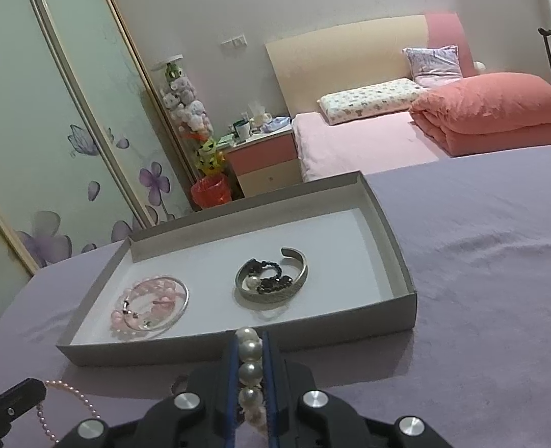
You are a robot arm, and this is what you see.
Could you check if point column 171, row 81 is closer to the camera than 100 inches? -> Yes
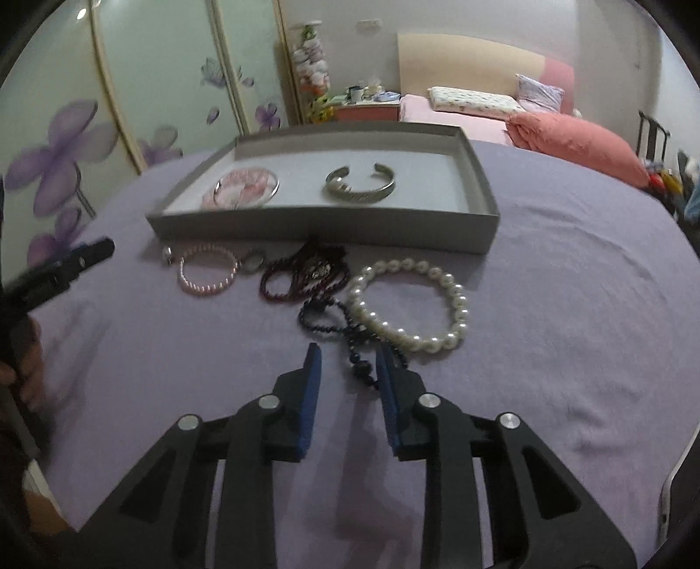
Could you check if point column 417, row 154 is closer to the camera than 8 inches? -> No
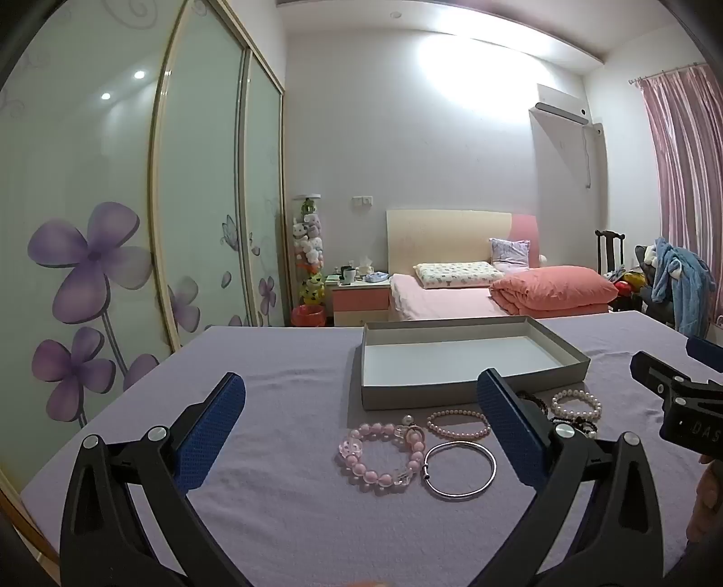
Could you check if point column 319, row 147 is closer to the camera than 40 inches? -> No
